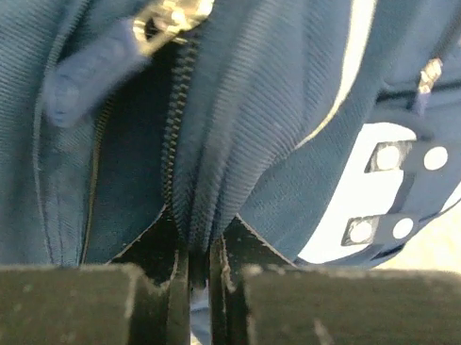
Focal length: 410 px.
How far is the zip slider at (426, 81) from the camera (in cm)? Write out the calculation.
True size ≈ 3.1 cm
Endpoints: (414, 111), (437, 58)
Apparent size = √((437 − 414)² + (111 − 58)²) = 58 px
Distance from the camera = focal length × true size / apparent size = 410 × 3.1 / 58 = 21.9 cm
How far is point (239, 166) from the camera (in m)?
0.094
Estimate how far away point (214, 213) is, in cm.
9.6
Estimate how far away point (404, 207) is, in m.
0.270
